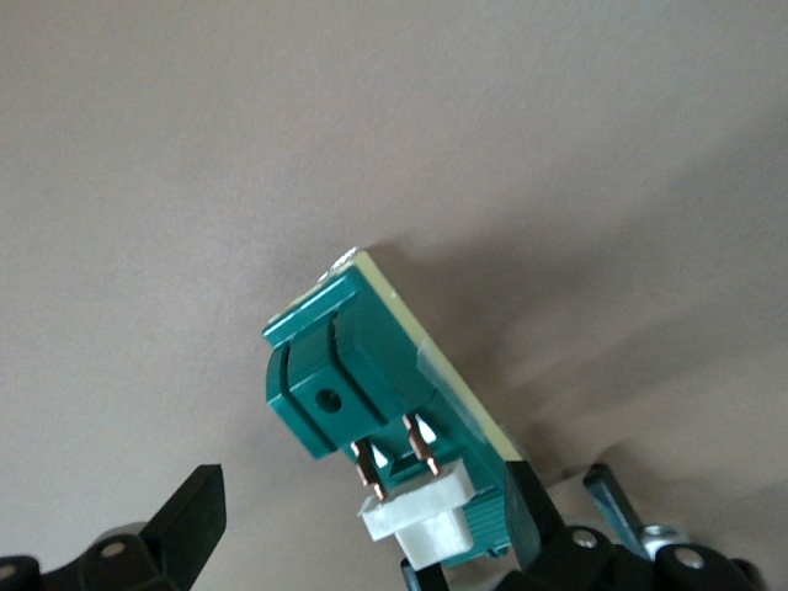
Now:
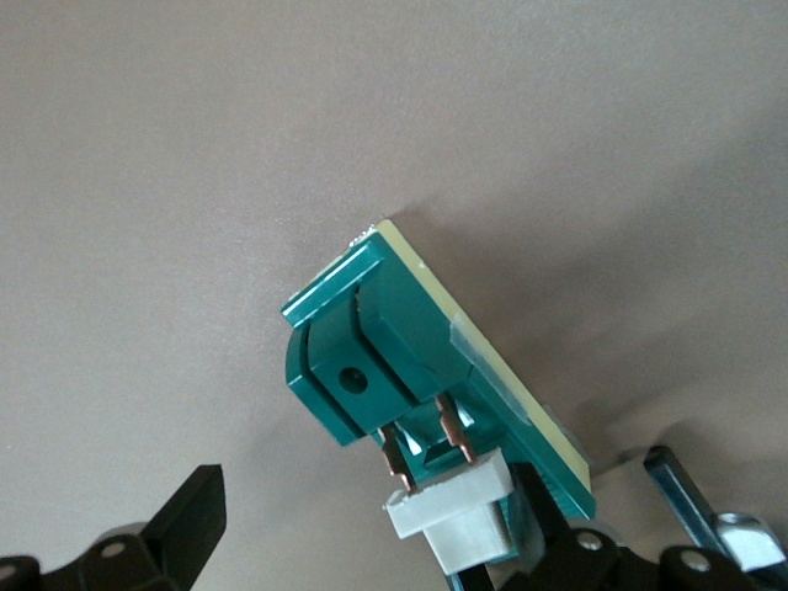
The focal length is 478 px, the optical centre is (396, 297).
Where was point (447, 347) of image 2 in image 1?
[414, 373]
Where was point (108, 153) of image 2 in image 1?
[100, 172]
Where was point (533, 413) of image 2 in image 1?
[489, 431]
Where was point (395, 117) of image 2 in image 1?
[374, 160]
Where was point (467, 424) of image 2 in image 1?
[429, 440]
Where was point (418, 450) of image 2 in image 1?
[384, 462]
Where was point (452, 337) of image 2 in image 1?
[419, 363]
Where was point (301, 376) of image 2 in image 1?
[280, 395]
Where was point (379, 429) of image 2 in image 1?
[352, 444]
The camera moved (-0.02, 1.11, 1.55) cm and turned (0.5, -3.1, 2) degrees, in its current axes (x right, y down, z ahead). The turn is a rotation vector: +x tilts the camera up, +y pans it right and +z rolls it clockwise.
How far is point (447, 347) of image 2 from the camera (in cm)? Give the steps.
Same point in image 1: (414, 373)
Lens distortion: small
Without the rotation = (414, 373) rotated by (-0.5, 3.1, -2) degrees = (443, 376)
Disparity in y = 376 - 347 = 29 px
Pixels from centre = 376 - 297 = 79 px
Depth = (focal length · move down - pixels from centre · move ahead) / disparity = (478 · 1.11 - 79 · 1.55) / 29 = (530.58 - 122.45) / 29 = 408.13 / 29 = 14.1 cm
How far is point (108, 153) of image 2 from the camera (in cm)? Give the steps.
Same point in image 1: (100, 172)
Lens distortion: small
Without the rotation = (100, 172) rotated by (-0.5, 3.1, -2) degrees = (131, 190)
Disparity in y = 190 - 153 = 37 px
Pixels from centre = 190 - 297 = -107 px
Depth = (focal length · move down - pixels from centre · move ahead) / disparity = (478 · 1.11 - (-107) · 1.55) / 37 = (530.58 - (-165.85)) / 37 = 696.43 / 37 = 18.8 cm
